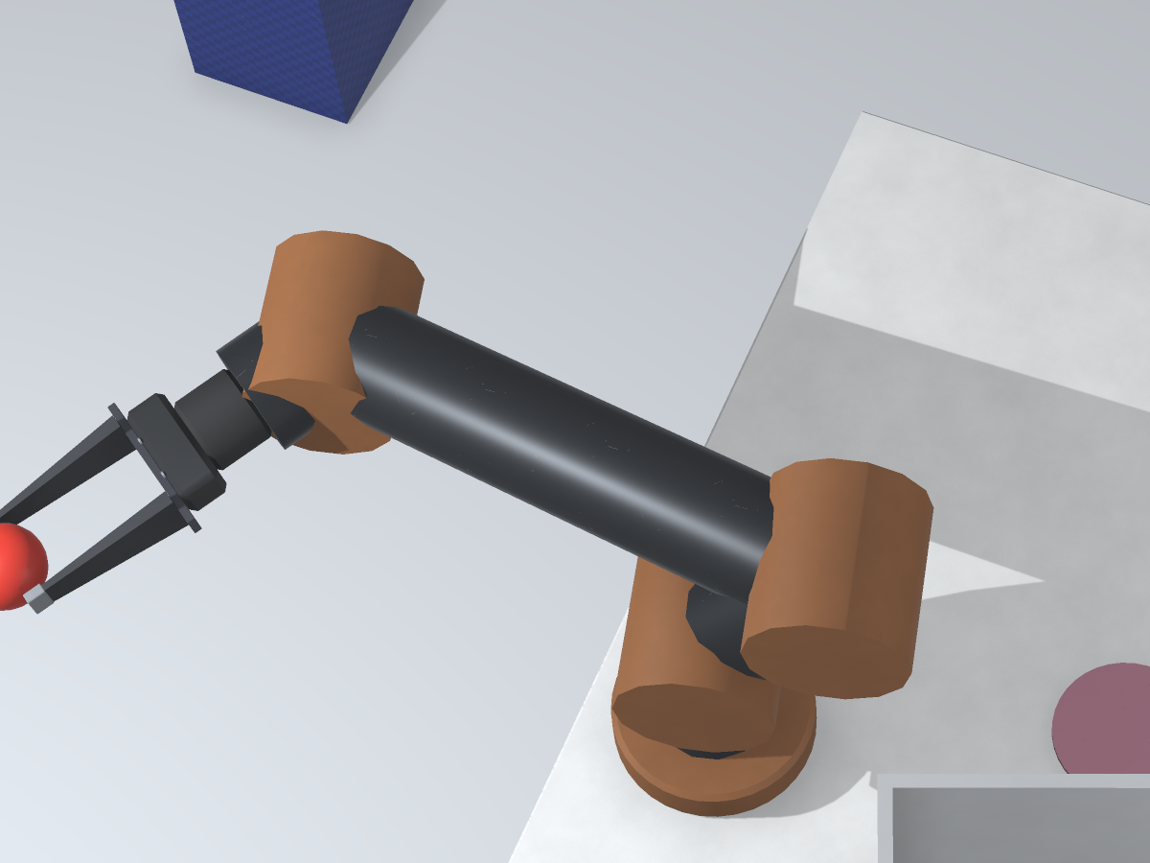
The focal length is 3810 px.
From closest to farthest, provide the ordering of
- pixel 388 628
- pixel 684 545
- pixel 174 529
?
pixel 684 545, pixel 174 529, pixel 388 628

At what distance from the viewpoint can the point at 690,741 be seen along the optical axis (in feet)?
8.374

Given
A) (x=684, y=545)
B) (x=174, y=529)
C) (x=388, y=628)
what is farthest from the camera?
(x=388, y=628)

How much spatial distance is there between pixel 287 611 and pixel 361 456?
6.73 inches

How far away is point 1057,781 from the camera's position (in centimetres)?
244.8

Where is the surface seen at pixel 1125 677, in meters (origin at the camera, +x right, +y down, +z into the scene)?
(0.385, 0.172, 2.659)

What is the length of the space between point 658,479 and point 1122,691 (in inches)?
16.09

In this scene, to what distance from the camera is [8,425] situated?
3.625m

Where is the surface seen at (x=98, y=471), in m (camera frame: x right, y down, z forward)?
(-0.334, 0.028, 2.666)

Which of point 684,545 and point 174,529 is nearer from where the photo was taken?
point 684,545

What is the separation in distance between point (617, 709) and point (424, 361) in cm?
26.9

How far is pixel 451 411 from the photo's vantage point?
100.30 inches

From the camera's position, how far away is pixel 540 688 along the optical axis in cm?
345.6

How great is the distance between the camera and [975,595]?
270.1cm

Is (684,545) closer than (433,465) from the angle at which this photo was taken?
Yes

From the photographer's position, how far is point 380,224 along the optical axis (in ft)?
12.135

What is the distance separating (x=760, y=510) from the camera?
2426 millimetres

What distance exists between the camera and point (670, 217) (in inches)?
144.82

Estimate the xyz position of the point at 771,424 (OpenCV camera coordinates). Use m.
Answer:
(0.144, -0.005, 2.778)

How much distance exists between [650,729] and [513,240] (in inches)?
47.36

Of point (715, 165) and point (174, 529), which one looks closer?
point (174, 529)

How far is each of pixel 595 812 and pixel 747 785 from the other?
0.112 meters

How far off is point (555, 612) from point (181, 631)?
34.6 centimetres
